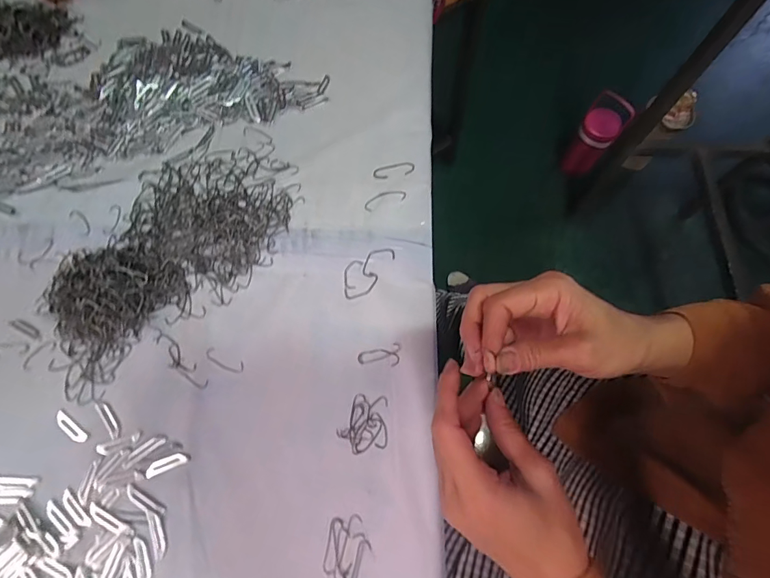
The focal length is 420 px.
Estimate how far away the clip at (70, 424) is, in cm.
40.3
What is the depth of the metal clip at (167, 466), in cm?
39.1
